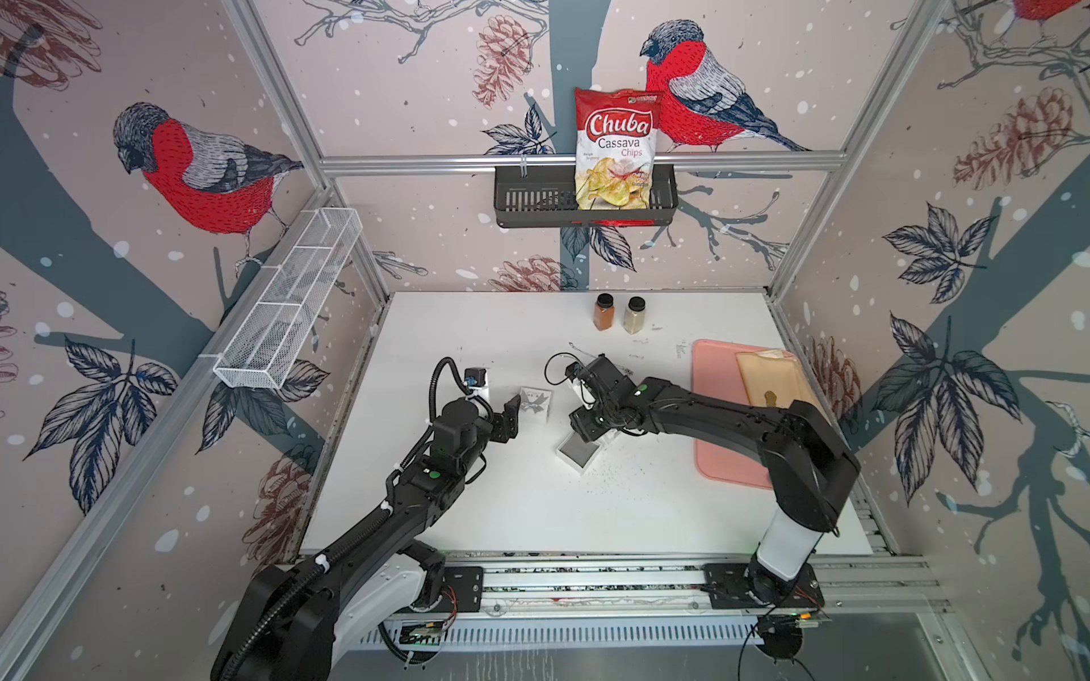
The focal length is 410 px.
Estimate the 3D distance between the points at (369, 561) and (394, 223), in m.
0.853
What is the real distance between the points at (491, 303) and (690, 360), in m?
0.596
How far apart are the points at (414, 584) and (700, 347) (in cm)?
83.4
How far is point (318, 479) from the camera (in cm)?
93.2
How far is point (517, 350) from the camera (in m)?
1.097
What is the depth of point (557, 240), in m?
1.141
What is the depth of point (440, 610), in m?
0.723
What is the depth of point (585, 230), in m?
1.122
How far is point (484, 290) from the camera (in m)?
1.263
